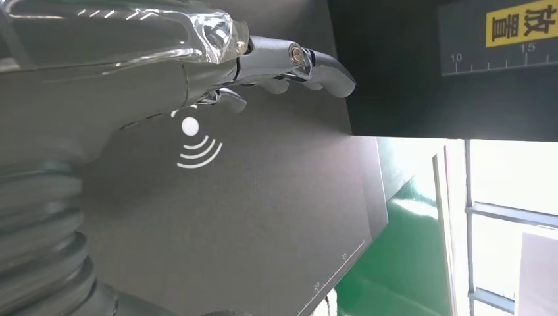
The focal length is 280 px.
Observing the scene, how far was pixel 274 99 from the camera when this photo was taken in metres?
0.21
